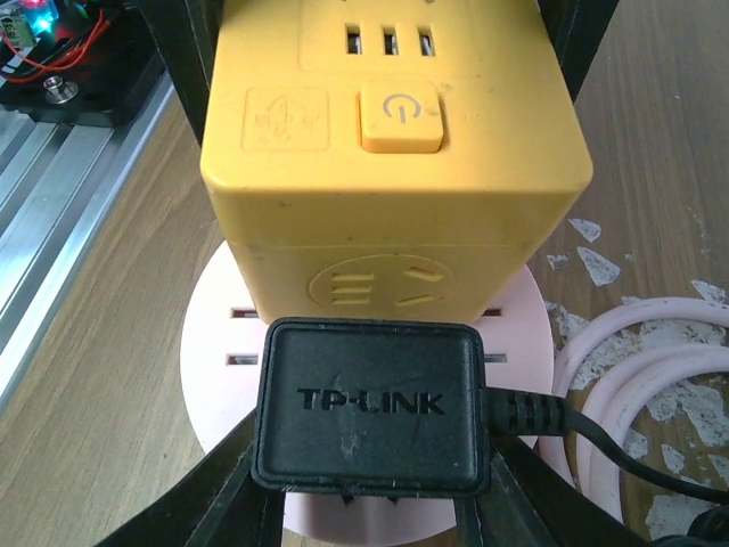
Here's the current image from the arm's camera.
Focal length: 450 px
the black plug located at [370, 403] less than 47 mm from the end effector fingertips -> Yep
